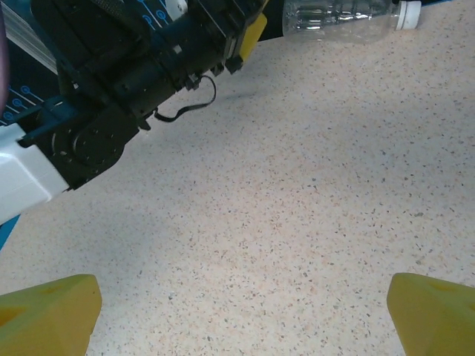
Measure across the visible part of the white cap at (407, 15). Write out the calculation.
True size ≈ 2.2 cm
Edges: (400, 14), (419, 17)
Size in pixels = √((419 − 400)² + (17 − 14)²) = 19 px
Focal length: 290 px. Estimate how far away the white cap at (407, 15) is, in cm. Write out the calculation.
Depth = focal length × true size / size in pixels = 290 × 2.2 / 19 = 33.6 cm
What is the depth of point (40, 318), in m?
0.067
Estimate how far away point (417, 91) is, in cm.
32.0
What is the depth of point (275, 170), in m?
0.360
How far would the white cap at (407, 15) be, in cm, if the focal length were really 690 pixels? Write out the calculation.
Depth = focal length × true size / size in pixels = 690 × 2.2 / 19 = 79.9 cm
